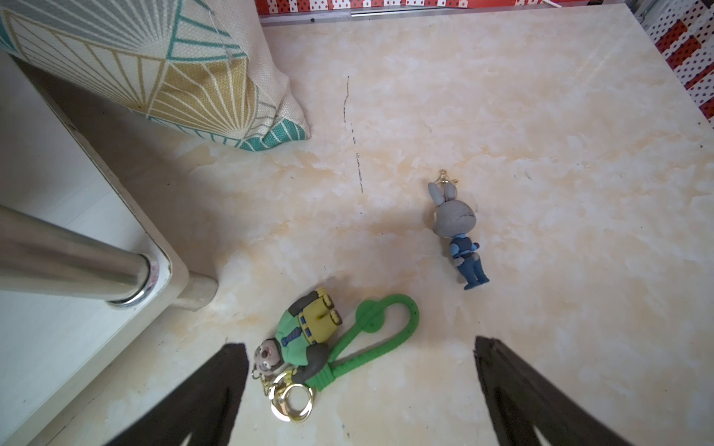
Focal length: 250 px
the green-looped sloth near (305, 339) distance from lens (cm)	17
the grey rabbit near (458, 232) distance from lens (cm)	20
the surface at (66, 291) distance from lens (cm)	11
